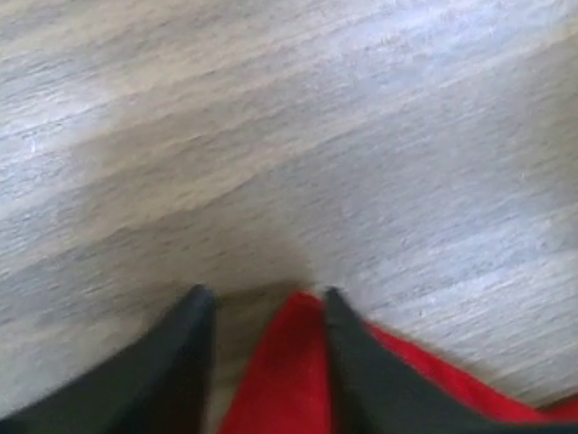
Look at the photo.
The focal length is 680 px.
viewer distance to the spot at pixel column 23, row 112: 0.139 m
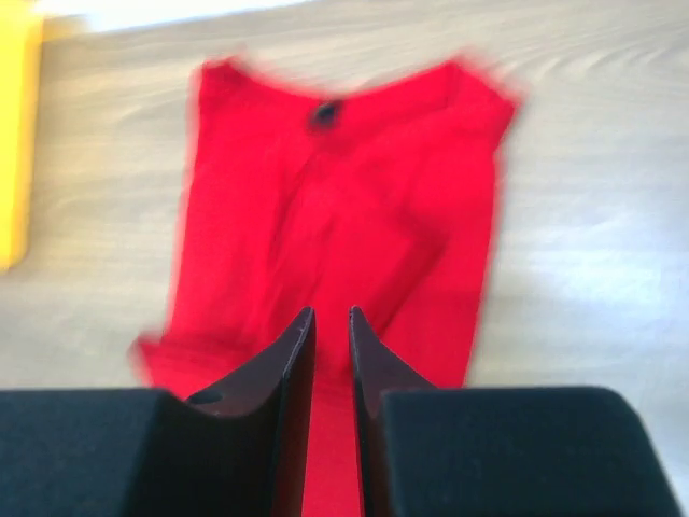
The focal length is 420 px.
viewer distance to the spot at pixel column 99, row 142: 0.327 m
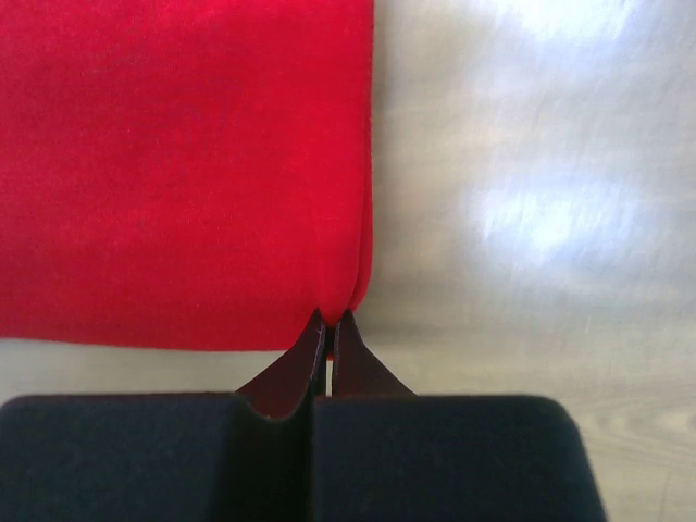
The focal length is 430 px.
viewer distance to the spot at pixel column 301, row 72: 0.123 m
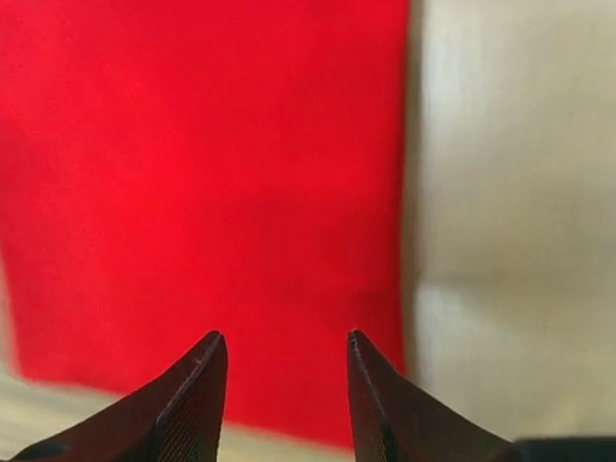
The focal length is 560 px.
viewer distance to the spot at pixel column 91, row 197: 0.225 m
